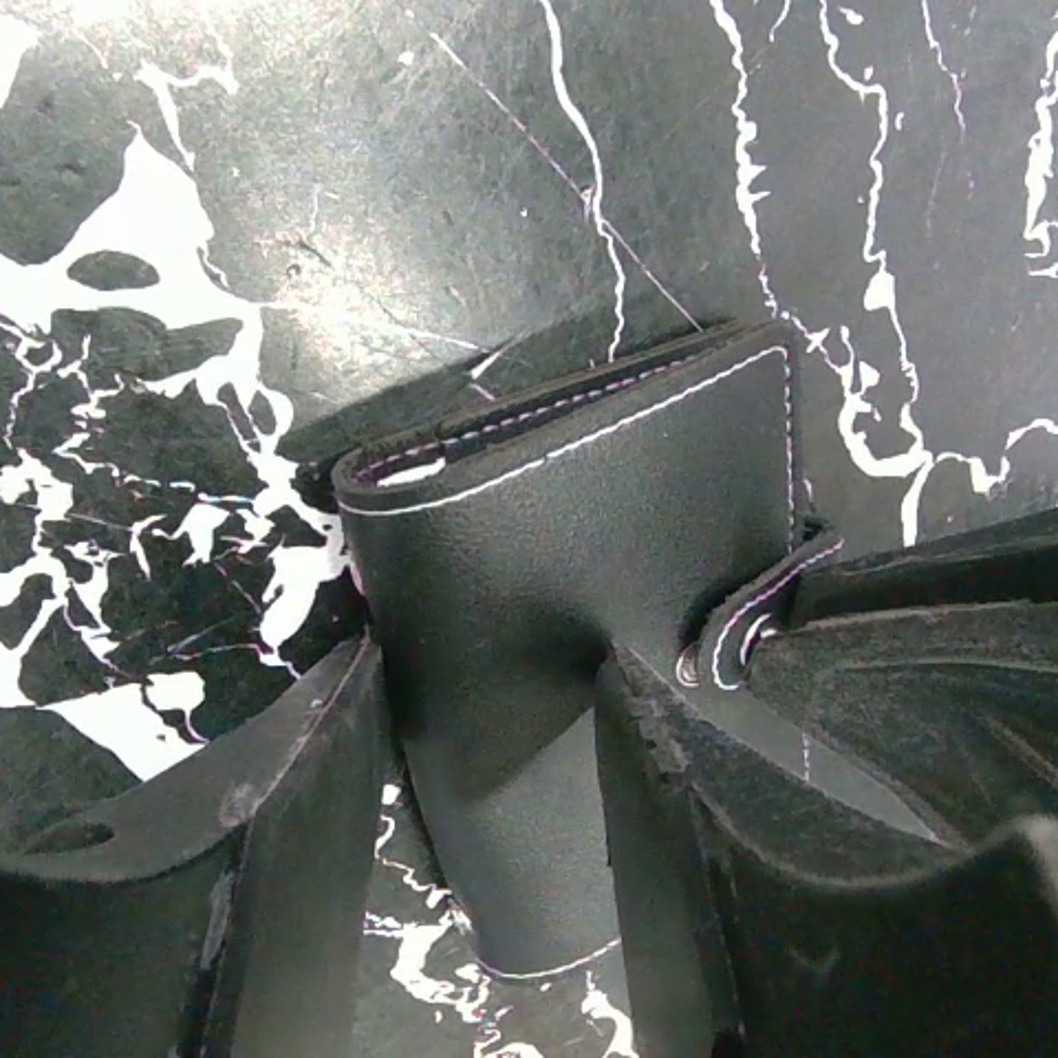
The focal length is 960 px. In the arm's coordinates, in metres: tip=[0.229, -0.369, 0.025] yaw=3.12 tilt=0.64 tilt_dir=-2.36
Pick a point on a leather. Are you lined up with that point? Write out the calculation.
Leather: at (560, 519)
Going straight down, the gripper lands at: (485, 651)
Offset right in the picture ≈ 0.007 m
Offset up in the picture ≈ 0.025 m
Picture right, in the arm's axes = (cos(yaw), sin(yaw)) = (cos(3.12), sin(3.12)) = (-1.000, 0.022)
Picture up, in the arm's axes = (-sin(yaw), cos(yaw)) = (-0.022, -1.000)
Move = offset right × picture right + offset up × picture up = 0.007 × (-1.000, 0.022) + 0.025 × (-0.022, -1.000) = (-0.008, -0.025) m
New position = tip + move = (0.229, -0.369) + (-0.008, -0.025) = (0.221, -0.394) m
Distance to move = √((-0.008)² + (-0.025)²) = 0.026 m
Lined up (within 0.02 m)? 0.026 ≥ 0.02, so no
